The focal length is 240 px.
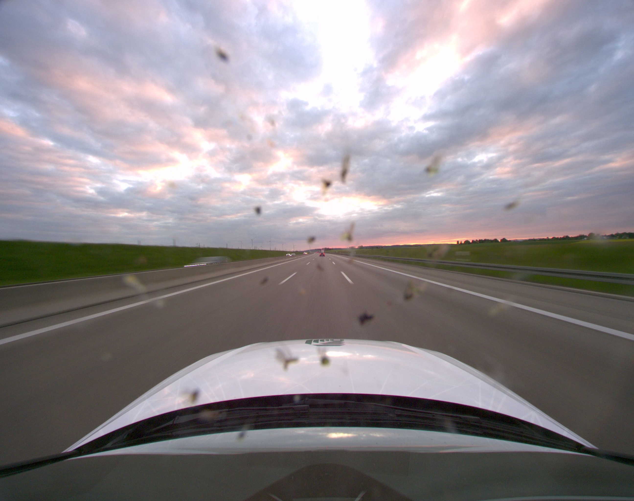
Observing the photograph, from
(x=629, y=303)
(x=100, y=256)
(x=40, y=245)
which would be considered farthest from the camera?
(x=100, y=256)

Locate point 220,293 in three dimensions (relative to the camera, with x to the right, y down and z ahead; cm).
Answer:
(-394, 172, 925)

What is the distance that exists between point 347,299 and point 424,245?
26.6 metres

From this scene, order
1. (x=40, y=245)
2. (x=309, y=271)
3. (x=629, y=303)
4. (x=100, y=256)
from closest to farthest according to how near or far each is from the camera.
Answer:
(x=629, y=303)
(x=309, y=271)
(x=40, y=245)
(x=100, y=256)

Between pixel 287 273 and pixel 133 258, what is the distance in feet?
110

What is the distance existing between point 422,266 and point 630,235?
12583 millimetres

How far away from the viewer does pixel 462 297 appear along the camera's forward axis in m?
7.59

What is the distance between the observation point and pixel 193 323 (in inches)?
208

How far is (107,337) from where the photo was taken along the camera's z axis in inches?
177

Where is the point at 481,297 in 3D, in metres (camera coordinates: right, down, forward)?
(5.09, 1.52, 7.58)

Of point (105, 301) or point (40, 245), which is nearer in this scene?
point (105, 301)

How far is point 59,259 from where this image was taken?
27328mm

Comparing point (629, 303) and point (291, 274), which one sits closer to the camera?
point (629, 303)

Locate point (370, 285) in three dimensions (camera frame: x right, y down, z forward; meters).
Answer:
(2.22, 1.61, 10.73)

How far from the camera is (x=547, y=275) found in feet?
30.1

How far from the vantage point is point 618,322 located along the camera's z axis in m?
4.77

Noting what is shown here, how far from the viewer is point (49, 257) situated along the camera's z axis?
26.7 metres

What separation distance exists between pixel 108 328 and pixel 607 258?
55.3ft

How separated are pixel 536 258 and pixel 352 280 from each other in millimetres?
10337

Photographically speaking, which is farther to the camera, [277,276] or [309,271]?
[309,271]

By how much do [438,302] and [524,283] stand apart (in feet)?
20.8

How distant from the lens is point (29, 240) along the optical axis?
1071 inches

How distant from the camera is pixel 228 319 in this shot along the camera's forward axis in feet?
18.3
